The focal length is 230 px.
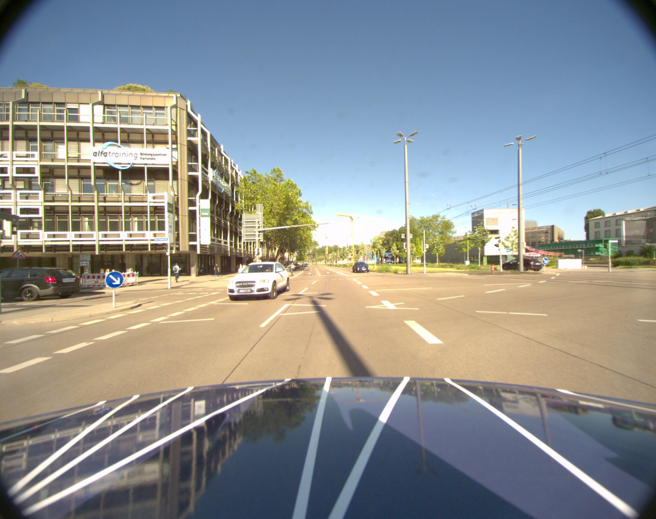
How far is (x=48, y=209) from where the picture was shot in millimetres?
24430

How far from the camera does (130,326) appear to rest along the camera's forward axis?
21.0 ft

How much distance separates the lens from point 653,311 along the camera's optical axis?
243 inches

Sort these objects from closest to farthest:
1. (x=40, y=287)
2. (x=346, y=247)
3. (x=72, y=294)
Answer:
(x=40, y=287)
(x=72, y=294)
(x=346, y=247)

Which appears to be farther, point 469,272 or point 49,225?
point 49,225

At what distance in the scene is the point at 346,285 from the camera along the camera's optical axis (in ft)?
50.5

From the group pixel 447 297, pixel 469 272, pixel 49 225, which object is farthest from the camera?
pixel 49 225

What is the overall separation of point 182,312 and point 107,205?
25169 mm

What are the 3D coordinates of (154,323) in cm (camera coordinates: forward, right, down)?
(659, -500, 177)

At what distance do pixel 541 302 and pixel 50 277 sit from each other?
2152 cm

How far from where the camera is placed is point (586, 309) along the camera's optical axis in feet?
21.6

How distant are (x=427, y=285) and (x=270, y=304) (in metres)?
8.95

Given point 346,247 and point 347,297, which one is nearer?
point 347,297

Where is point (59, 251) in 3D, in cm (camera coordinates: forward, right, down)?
(2454, -2876, -117)

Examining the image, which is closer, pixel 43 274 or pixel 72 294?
pixel 43 274

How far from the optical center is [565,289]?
10594 mm

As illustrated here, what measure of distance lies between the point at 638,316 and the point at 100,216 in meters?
38.4

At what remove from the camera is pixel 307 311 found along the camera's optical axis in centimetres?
769

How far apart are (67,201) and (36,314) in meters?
25.0

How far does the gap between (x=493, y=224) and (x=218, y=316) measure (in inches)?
2497

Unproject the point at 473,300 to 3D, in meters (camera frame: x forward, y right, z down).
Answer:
(8.62, 5.39, 1.42)

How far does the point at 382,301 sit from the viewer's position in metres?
8.88

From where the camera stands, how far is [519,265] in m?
25.2
